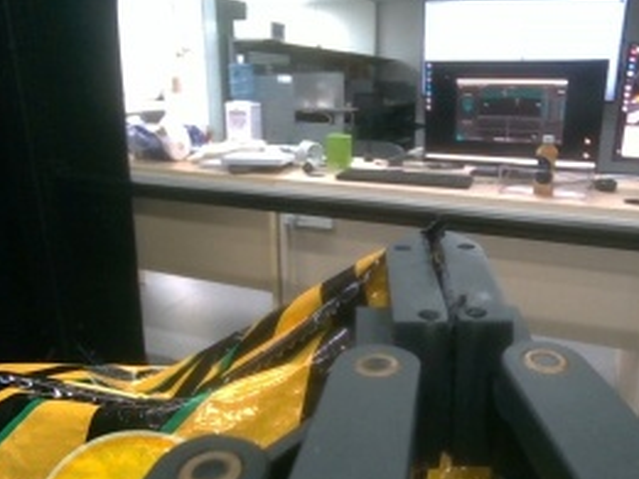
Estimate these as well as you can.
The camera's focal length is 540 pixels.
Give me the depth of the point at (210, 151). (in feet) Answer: 7 feet
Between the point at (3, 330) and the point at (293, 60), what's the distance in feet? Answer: 13 feet
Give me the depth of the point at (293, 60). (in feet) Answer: 16 feet
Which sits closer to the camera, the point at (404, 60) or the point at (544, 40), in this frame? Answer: the point at (544, 40)
